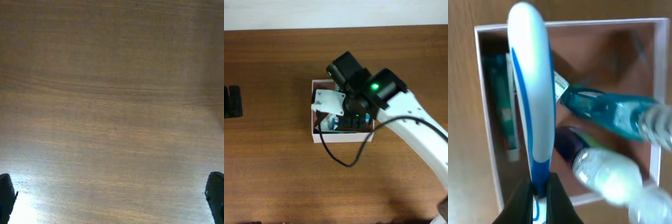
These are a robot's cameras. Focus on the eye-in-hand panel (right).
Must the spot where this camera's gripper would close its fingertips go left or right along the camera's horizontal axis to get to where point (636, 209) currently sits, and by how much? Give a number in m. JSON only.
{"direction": "right", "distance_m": 0.073}

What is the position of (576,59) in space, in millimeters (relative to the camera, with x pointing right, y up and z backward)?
(22, 75, -293)

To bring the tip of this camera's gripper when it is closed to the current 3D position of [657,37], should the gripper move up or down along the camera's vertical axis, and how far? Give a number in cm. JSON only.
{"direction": "up", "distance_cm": 11.4}

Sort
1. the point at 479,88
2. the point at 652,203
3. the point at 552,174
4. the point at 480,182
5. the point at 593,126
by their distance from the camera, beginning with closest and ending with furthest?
the point at 552,174, the point at 652,203, the point at 479,88, the point at 480,182, the point at 593,126

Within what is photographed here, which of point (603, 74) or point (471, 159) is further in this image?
point (603, 74)

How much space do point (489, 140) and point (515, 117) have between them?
2.62 inches

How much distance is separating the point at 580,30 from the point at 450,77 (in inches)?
6.91

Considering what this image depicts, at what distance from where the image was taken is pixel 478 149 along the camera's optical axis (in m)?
0.274

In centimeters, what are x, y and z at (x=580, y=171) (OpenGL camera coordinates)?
(2.0, -6.1, -21.3)

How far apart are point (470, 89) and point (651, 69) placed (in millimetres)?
224

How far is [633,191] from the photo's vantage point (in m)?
0.191

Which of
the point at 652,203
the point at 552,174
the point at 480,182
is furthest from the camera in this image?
the point at 480,182

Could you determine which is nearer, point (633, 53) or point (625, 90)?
point (633, 53)

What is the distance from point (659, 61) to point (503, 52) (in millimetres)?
182

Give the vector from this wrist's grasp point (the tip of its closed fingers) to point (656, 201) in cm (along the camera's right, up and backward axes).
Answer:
(8.7, -3.6, -7.4)

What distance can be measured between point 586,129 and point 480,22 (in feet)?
0.695

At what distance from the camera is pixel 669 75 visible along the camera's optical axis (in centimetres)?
34.9

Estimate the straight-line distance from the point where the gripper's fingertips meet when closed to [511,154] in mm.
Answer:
191

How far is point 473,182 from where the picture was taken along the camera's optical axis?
280mm

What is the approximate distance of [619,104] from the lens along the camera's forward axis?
176mm

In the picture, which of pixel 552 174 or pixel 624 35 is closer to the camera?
pixel 552 174

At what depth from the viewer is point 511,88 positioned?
238mm

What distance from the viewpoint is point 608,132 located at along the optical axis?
32.8cm

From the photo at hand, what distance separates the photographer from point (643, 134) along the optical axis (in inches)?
6.64

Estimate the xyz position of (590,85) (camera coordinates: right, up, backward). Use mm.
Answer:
(44, 40, -306)

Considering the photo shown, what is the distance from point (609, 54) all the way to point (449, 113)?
24.1 centimetres

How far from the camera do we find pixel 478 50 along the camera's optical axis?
0.168 meters
